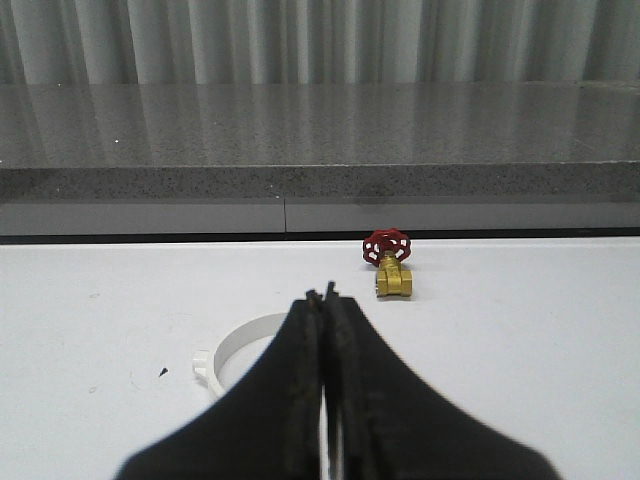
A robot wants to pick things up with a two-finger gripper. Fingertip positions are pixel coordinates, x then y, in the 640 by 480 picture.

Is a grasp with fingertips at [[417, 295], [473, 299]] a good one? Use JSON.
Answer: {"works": false, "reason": "misses"}

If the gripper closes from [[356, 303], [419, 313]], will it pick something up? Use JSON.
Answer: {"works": false, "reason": "misses"}

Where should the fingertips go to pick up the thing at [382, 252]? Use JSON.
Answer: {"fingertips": [[367, 269], [412, 272]]}

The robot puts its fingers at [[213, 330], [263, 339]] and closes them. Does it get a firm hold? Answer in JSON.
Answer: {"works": true}

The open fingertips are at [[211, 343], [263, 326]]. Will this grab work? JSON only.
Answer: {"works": false, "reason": "slips"}

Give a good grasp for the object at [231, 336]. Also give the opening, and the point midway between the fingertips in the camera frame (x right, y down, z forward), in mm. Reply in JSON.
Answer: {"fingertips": [[206, 342], [241, 350]], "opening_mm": 33, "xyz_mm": [-81, 108, 412]}

